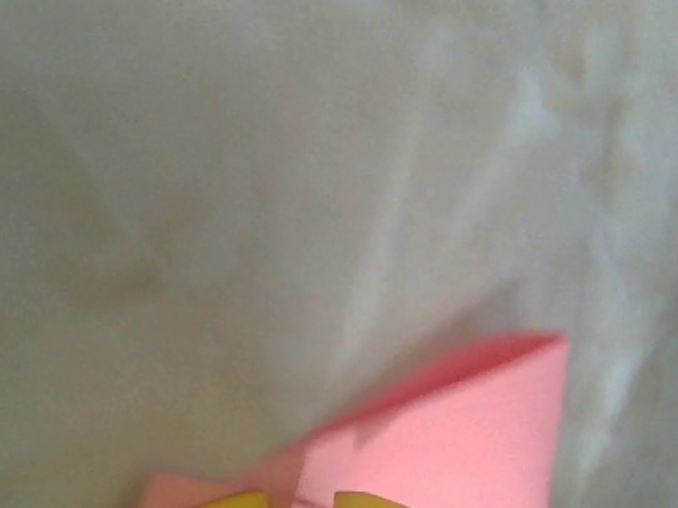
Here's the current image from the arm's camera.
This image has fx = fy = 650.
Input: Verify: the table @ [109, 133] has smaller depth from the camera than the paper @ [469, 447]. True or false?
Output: True
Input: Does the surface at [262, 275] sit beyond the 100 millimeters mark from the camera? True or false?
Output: False
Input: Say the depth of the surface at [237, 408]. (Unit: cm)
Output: Roughly 8.5 centimeters
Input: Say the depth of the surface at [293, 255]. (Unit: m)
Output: Roughly 0.086 meters
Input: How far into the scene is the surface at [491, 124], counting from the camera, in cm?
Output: Roughly 10.7 centimeters
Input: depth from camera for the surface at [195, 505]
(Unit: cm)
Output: Roughly 8.4 centimeters
